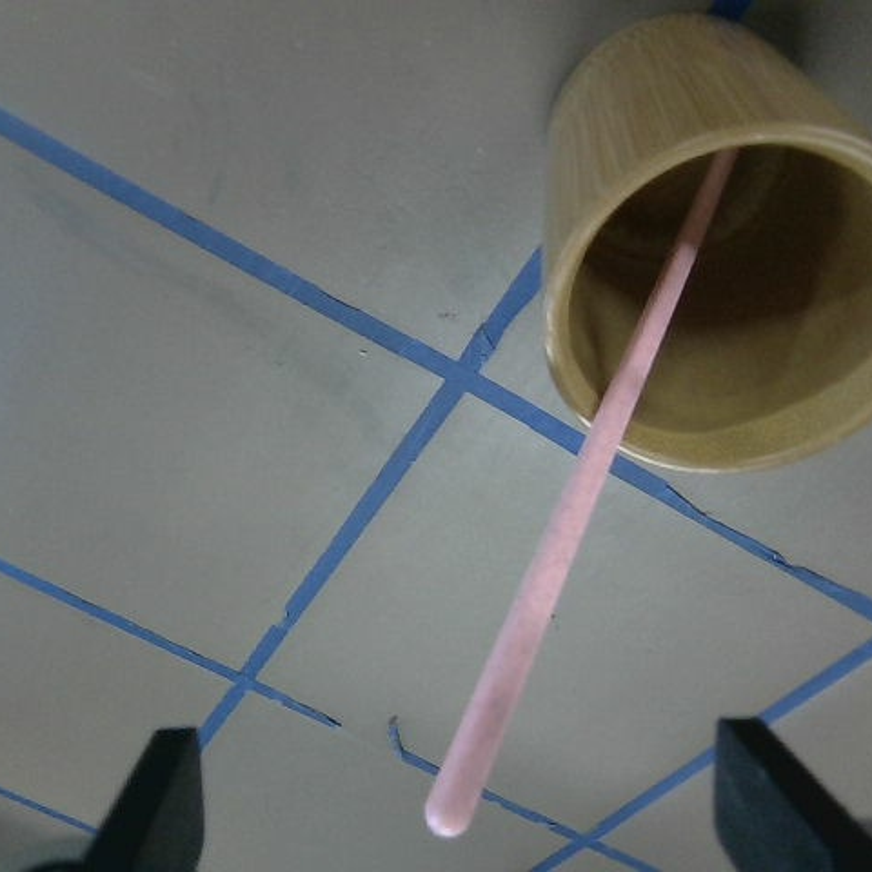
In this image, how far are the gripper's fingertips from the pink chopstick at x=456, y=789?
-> 0.9cm
